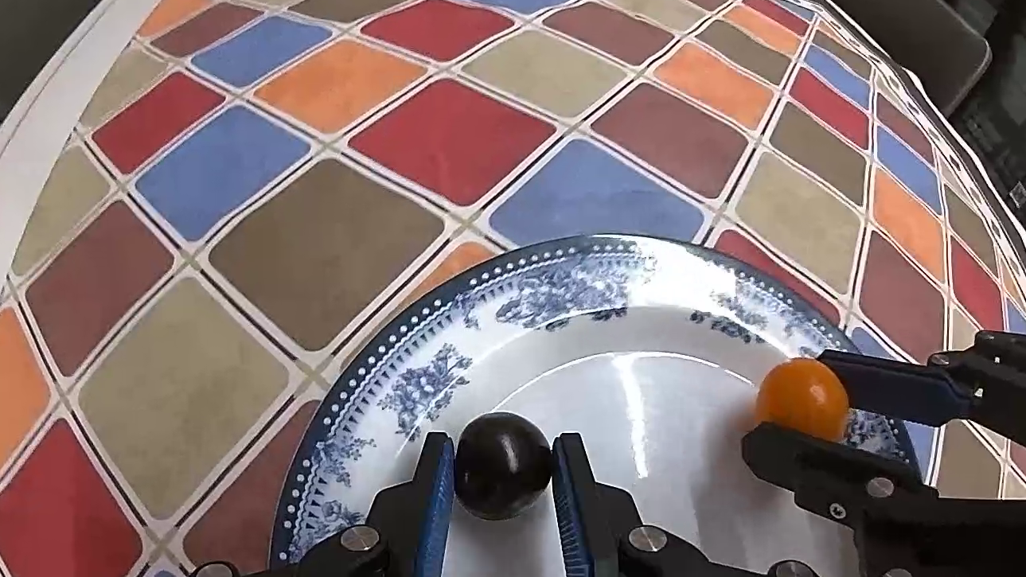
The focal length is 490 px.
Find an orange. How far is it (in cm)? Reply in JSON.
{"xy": [801, 395], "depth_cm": 12.0}
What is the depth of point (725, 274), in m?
0.161
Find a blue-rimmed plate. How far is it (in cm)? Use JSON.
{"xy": [633, 345], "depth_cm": 15.2}
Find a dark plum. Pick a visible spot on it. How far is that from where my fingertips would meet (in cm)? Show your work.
Where the fingertips would meet: pixel (501, 451), depth: about 13.1 cm
Dark plum: pixel (505, 456), depth: about 11.3 cm
Forward = object depth - fingertip depth = 11.3 - 13.1 = -1.8 cm
Right of the fingertips: about 0.1 cm
Down from the fingertips: about -0.3 cm
Straight-line distance = sqrt(forward^2 + right^2 + down^2) = sqrt((-1.8)^2 + 0.1^2 + (-0.3)^2) = 1.8 cm
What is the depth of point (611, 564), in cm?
7.4
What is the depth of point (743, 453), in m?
0.127
